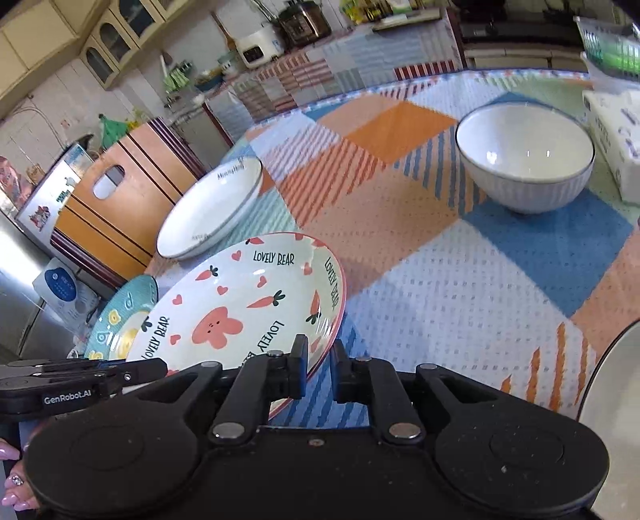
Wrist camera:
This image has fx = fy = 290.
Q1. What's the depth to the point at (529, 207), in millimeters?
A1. Approx. 169 millimeters.

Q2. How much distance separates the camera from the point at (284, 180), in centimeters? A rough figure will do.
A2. Approx. 40 centimeters.

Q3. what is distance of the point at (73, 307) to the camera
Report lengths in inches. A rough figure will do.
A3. Approx. 48 inches.

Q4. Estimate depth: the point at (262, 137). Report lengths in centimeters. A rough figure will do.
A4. Approx. 56 centimeters.

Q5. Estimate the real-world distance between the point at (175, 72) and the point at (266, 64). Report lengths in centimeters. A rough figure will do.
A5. Approx. 86 centimeters.

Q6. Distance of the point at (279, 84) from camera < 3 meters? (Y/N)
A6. Y.

